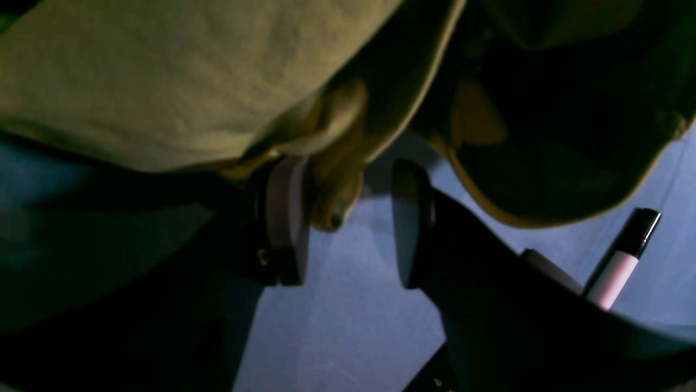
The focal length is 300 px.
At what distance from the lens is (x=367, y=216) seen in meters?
0.16

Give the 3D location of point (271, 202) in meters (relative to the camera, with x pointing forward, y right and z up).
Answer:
(0.079, -0.021, -0.001)

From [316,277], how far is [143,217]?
0.09 metres

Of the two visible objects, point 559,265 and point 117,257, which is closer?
point 117,257

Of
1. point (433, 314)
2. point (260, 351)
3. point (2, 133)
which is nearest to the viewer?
point (2, 133)

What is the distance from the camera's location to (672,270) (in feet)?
1.00

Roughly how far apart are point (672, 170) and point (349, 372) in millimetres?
327

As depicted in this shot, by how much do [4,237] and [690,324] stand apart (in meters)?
0.62

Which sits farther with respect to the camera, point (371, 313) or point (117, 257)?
point (371, 313)

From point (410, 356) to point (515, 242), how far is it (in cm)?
10.6

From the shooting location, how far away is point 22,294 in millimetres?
116

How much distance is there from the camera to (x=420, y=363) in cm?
20.3

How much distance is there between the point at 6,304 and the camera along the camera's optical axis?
115 millimetres

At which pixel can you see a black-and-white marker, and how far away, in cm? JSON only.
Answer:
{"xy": [620, 262], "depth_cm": 24.1}

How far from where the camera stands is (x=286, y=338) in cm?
16.2

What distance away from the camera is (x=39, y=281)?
11.7cm

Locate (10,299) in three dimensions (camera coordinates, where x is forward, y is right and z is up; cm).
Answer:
(11.5, -13.4, -4.1)

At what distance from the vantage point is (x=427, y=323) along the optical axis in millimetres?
197
